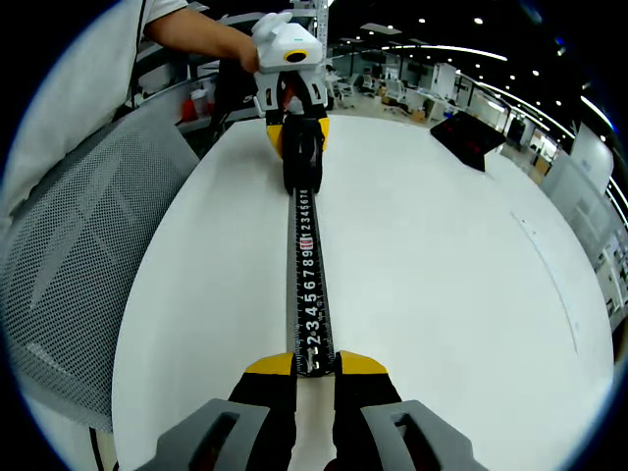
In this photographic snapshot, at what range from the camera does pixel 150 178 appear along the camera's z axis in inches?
8.88

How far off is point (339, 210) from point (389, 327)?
132mm

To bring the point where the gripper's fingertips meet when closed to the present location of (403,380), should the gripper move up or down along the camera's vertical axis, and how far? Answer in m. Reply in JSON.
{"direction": "down", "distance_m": 0.030}

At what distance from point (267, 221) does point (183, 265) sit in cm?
9.6

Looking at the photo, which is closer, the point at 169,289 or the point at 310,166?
the point at 169,289

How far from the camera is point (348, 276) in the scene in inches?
6.71

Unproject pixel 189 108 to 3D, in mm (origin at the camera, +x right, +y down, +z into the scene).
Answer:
(-712, -793, 803)

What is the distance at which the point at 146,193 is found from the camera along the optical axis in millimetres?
218

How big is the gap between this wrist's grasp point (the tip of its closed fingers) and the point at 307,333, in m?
0.015

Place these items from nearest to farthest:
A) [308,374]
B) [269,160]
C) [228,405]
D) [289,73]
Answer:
[228,405]
[308,374]
[289,73]
[269,160]

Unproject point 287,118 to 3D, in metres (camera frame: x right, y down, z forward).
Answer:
(-0.035, -0.156, 0.210)

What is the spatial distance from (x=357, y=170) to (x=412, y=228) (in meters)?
0.126

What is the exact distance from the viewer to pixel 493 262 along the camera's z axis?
18.8cm

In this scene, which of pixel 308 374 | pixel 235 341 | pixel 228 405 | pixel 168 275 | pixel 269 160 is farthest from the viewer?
pixel 269 160

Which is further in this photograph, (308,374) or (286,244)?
(286,244)

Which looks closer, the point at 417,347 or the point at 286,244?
the point at 417,347

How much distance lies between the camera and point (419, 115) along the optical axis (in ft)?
9.836

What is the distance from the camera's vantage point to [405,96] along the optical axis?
2991 millimetres

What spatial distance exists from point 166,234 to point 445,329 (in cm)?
29.4

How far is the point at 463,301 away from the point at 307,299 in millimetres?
146

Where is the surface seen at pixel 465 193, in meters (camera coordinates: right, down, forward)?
(0.255, -0.096, 0.280)

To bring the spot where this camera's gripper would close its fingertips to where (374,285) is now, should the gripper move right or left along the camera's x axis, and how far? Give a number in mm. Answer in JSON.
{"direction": "right", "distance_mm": 44}

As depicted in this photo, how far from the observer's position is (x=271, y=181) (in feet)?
0.838

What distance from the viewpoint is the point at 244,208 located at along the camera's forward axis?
220mm

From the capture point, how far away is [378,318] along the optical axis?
0.147 m

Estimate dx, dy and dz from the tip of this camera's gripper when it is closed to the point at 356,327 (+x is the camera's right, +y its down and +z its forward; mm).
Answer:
(25, -5, 17)

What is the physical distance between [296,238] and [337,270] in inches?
1.68
